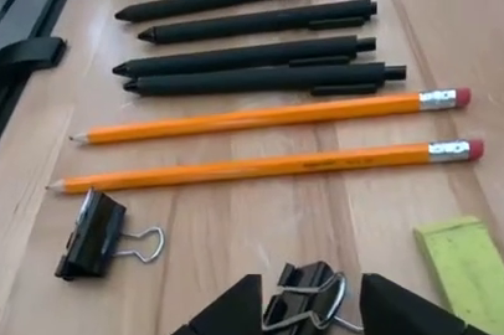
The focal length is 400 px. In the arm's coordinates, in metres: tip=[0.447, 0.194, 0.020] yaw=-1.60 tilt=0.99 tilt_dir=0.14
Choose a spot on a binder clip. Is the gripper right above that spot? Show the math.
Binder clip: pixel (299, 321)
Going straight down, the gripper lands at: (319, 312)
Offset right in the picture ≈ -0.006 m
Offset up in the picture ≈ -0.003 m
Picture right, in the arm's axes = (cos(yaw), sin(yaw)) = (cos(-1.60), sin(-1.60)) = (-0.029, -1.000)
Picture up, in the arm's axes = (-sin(yaw), cos(yaw)) = (1.000, -0.029)
Move = offset right × picture right + offset up × picture up = -0.006 × (-0.029, -1.000) + (-0.003) × (1.000, -0.029) = (-0.003, 0.006) m
Goal = tip + move = (0.447, 0.194) + (-0.003, 0.006) = (0.444, 0.200) m
Length of the move = √((-0.003)² + 0.006²) = 0.007 m
Lined up (within 0.02 m)? 0.007 < 0.02, so yes
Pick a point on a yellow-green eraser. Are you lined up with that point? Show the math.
Yellow-green eraser: pixel (478, 281)
Going straight down, the gripper lands at: (319, 312)
Offset right in the picture ≈ 0.048 m
Offset up in the picture ≈ 0.008 m
Picture right, in the arm's axes = (cos(yaw), sin(yaw)) = (cos(-1.60), sin(-1.60)) = (-0.029, -1.000)
Picture up, in the arm's axes = (-sin(yaw), cos(yaw)) = (1.000, -0.029)
Move = offset right × picture right + offset up × picture up = 0.048 × (-0.029, -1.000) + 0.008 × (1.000, -0.029) = (0.007, -0.048) m
Goal = tip + move = (0.447, 0.194) + (0.007, -0.048) = (0.454, 0.146) m
Length of the move = √(0.007² + (-0.048)²) = 0.049 m
Lined up (within 0.02 m)? 0.049 ≥ 0.02, so no
